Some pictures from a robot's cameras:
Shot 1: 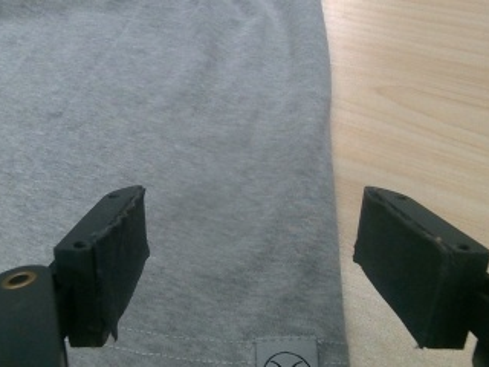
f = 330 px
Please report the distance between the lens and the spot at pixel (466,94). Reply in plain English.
The spot at pixel (466,94) has a depth from the camera of 19.5 cm.
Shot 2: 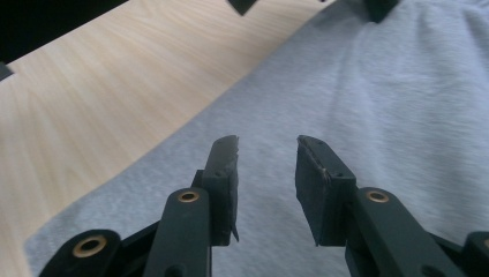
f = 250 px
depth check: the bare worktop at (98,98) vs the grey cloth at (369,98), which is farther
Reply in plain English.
Of the pair the bare worktop at (98,98) and the grey cloth at (369,98), the one farther out is the bare worktop.
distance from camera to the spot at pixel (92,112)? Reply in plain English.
Looking through the camera, the spot at pixel (92,112) is about 23.9 cm away.
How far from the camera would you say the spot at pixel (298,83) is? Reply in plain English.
The spot at pixel (298,83) has a depth from the camera of 21.5 cm.
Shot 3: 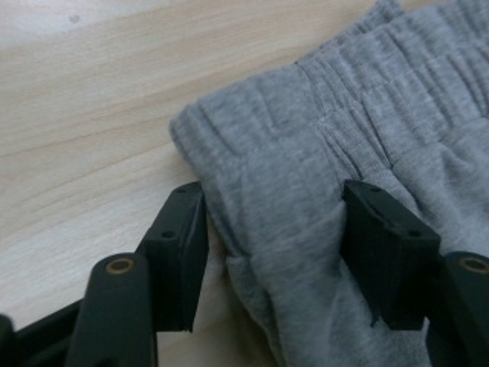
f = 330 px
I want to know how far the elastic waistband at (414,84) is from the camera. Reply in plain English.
Measured from the camera, the elastic waistband at (414,84) is 14.2 cm away.
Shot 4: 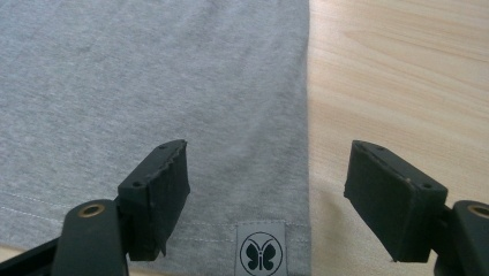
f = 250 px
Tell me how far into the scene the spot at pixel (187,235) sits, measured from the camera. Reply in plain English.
Relative to the camera, the spot at pixel (187,235) sits at a depth of 11.4 cm.
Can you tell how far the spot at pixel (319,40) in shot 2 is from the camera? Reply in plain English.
The depth of the spot at pixel (319,40) in shot 2 is 23.9 cm.
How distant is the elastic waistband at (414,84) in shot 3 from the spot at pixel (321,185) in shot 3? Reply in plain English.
The spot at pixel (321,185) in shot 3 and the elastic waistband at (414,84) in shot 3 sit about 8.0 cm from each other.
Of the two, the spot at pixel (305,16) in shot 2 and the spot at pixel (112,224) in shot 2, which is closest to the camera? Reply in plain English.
The nearer to the camera, of the spot at pixel (305,16) in shot 2 and the spot at pixel (112,224) in shot 2, is the spot at pixel (112,224) in shot 2.
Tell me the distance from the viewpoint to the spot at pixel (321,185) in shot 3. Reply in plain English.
The range from the camera to the spot at pixel (321,185) in shot 3 is 9.8 cm.
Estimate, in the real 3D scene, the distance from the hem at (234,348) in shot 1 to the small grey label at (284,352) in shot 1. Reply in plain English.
The distance of the hem at (234,348) in shot 1 from the small grey label at (284,352) in shot 1 is about 1.8 cm.
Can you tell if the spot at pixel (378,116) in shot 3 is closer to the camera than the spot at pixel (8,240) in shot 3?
No.
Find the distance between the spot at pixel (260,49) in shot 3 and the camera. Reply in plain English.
From the lens, the spot at pixel (260,49) in shot 3 is about 14.6 cm away.
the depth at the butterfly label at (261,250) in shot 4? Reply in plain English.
The butterfly label at (261,250) in shot 4 sits 10.9 cm from the camera.
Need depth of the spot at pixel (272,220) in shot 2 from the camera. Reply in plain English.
The camera's distance to the spot at pixel (272,220) in shot 2 comes out to 15.4 cm.
